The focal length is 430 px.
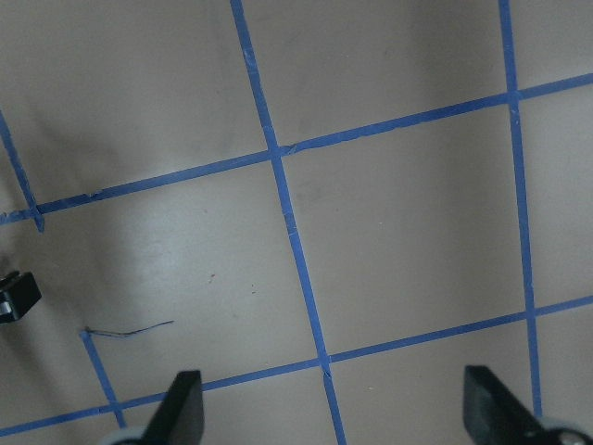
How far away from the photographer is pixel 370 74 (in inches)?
16.01

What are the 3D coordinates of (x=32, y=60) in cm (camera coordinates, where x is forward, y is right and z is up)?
(38.9, -24.6, 14.5)

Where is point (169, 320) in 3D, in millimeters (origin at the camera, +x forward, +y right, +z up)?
(468, -145, -110)

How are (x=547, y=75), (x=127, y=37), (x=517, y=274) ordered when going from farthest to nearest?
(x=517, y=274), (x=547, y=75), (x=127, y=37)

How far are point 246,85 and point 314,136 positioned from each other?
81 millimetres

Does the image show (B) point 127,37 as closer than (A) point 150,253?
Yes

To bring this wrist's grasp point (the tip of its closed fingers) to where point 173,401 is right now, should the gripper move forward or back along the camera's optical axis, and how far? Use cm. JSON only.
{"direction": "back", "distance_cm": 3.8}

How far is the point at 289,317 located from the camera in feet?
1.554

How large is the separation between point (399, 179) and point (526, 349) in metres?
0.261

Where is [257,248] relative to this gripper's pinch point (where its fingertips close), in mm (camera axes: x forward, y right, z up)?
(290, -58, 29)

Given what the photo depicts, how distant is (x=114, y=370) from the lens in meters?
0.482

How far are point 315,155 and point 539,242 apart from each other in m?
0.262

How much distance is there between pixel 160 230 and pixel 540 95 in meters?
0.402

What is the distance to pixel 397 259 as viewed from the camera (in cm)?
46.0

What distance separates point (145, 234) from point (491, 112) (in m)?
0.369

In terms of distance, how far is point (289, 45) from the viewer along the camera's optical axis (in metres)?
0.396

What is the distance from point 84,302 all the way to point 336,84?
0.346 meters

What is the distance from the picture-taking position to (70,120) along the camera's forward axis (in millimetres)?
405

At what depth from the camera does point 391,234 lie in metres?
0.452

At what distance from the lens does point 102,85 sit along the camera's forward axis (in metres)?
0.398

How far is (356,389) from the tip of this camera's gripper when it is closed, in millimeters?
376

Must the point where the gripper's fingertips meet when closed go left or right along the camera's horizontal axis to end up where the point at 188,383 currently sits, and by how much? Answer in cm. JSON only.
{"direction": "left", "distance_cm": 4.6}

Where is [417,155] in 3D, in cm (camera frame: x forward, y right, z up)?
(43.0, 11.6, 6.5)

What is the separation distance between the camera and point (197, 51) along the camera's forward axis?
1.292ft

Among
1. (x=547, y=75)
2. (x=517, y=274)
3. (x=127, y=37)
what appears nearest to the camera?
(x=127, y=37)

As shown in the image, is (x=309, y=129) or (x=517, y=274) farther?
(x=517, y=274)

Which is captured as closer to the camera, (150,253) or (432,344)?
(150,253)
